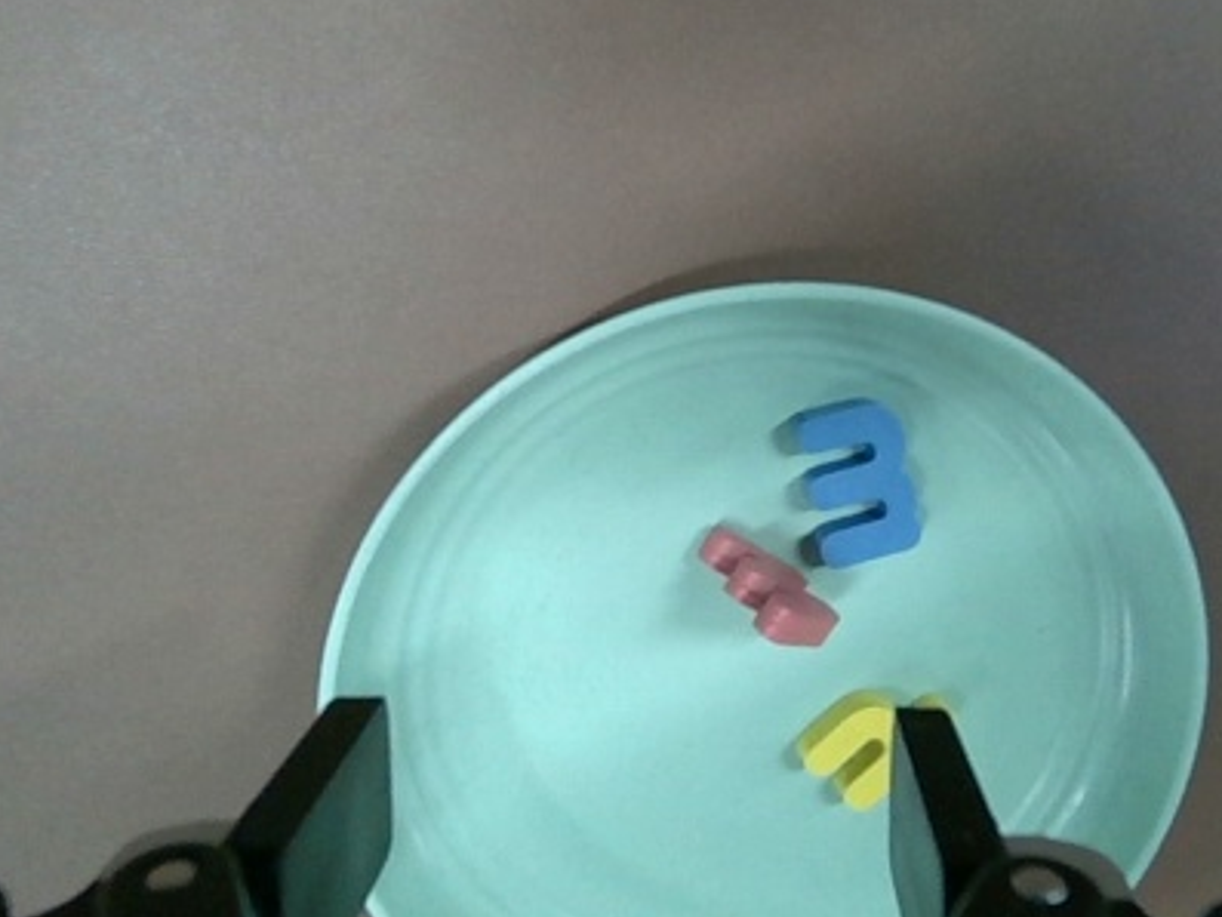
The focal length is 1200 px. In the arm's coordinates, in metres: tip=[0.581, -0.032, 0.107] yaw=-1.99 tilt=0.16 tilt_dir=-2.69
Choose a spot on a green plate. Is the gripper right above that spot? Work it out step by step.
Green plate: pixel (626, 881)
Where the gripper would land: (610, 521)
Offset right in the image ≈ 0.001 m
Offset up in the image ≈ -0.095 m
Image right, in the arm's axes = (cos(yaw), sin(yaw)) = (cos(-1.99), sin(-1.99)) = (-0.407, -0.913)
Image up, in the arm's axes = (-sin(yaw), cos(yaw)) = (0.913, -0.407)
Move = offset right × image right + offset up × image up = 0.001 × (-0.407, -0.913) + (-0.095) × (0.913, -0.407) = (-0.087, 0.038) m
New position = tip + move = (0.581, -0.032) + (-0.087, 0.038) = (0.494, 0.006) m
Length of the move = √((-0.087)² + 0.038²) = 0.095 m
Lined up (within 0.02 m)? 0.095 ≥ 0.02, so no
